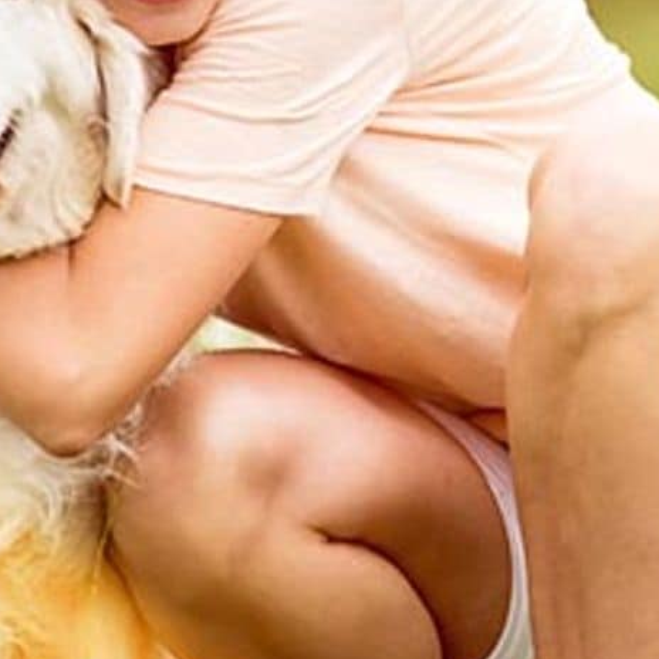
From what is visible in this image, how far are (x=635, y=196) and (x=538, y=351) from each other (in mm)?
198

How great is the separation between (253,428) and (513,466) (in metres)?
0.26

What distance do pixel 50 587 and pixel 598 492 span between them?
73 centimetres

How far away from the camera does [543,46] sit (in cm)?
707

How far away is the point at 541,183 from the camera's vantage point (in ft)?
21.3

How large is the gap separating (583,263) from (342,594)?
1.89 ft

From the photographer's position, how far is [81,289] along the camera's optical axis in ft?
21.7

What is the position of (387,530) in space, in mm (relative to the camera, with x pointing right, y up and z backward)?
(59, -206, -6888)

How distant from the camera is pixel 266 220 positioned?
6.59 meters

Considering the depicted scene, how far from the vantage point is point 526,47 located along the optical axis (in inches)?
277

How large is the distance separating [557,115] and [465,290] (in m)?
0.27

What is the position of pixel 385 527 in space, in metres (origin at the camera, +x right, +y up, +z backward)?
(0.06, -0.20, -6.88)

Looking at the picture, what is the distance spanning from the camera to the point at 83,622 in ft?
23.1

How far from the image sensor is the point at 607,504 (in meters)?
6.50

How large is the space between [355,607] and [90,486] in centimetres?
31

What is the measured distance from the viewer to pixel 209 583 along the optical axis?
6.71 metres

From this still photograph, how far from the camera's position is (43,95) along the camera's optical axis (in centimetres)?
657

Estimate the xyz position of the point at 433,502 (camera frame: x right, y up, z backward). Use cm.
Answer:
(11, -18, -692)
